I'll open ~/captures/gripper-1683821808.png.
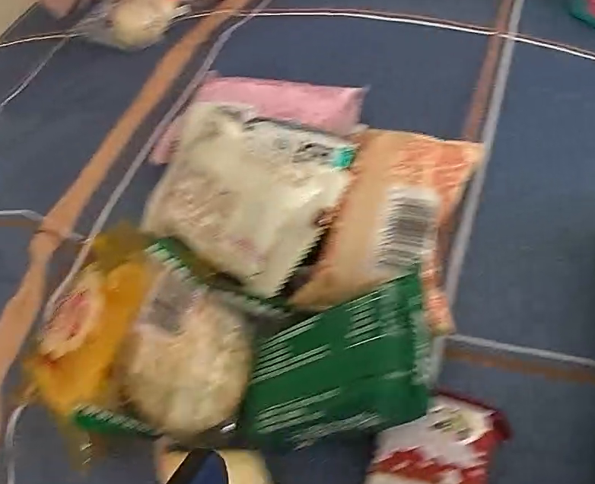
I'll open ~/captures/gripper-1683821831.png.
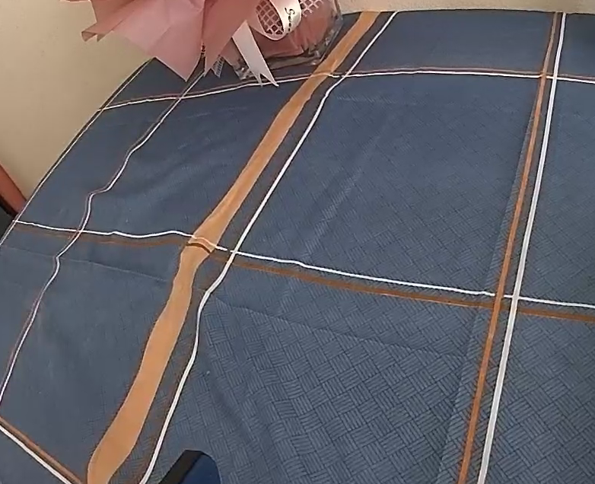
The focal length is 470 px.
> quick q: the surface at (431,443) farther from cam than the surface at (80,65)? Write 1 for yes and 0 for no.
0
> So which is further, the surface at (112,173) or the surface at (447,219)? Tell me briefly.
The surface at (112,173).
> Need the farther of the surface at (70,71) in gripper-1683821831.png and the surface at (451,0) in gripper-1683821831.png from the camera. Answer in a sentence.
The surface at (70,71) in gripper-1683821831.png is the more distant one.
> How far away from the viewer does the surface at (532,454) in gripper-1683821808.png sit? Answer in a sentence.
I'd say 6.0in.
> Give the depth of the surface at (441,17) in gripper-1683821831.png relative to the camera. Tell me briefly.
18.8in from the camera.
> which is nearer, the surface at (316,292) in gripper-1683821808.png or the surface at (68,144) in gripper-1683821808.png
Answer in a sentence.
That would be the surface at (316,292) in gripper-1683821808.png.
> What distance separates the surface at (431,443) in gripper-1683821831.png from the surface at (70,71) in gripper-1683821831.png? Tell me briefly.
Straight line: 38.8in.
